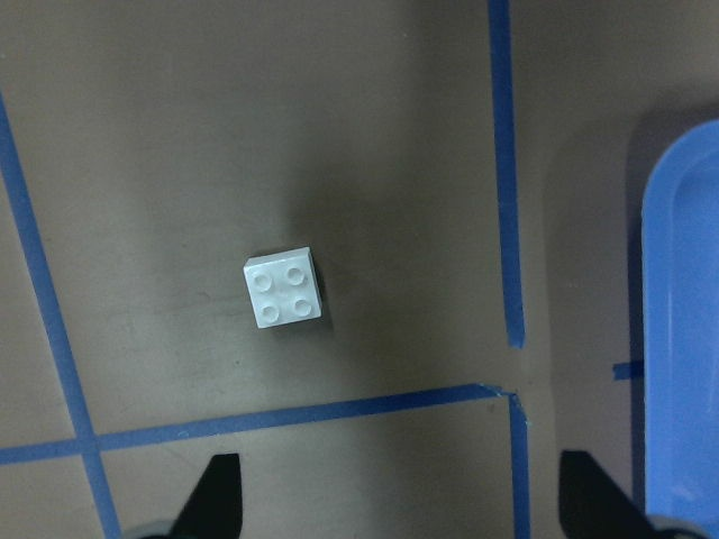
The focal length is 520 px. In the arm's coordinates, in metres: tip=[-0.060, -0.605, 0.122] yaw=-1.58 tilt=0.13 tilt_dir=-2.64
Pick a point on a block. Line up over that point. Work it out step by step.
Block: at (281, 280)
Where the gripper would land: (371, 327)
Offset right in the picture ≈ -0.044 m
Offset up in the picture ≈ 0.033 m
Picture right, in the arm's axes = (cos(yaw), sin(yaw)) = (cos(-1.58), sin(-1.58)) = (-0.009, -1.000)
Picture up, in the arm's axes = (-sin(yaw), cos(yaw)) = (1.000, -0.009)
Move = offset right · picture right + offset up · picture up = -0.044 · (-0.009, -1.000) + 0.033 · (1.000, -0.009) = (0.033, 0.044) m
New position = tip + move = (-0.060, -0.605) + (0.033, 0.044) = (-0.027, -0.561) m
Distance to move = √(0.033² + 0.044²) = 0.055 m
Lined up already (within 0.02 m)? 0.055 ≥ 0.02, so no
